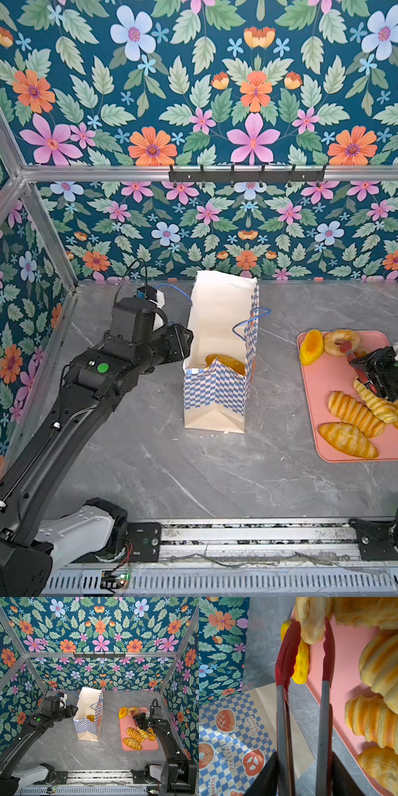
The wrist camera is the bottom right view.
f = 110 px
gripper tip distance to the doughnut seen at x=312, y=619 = 15.7 cm
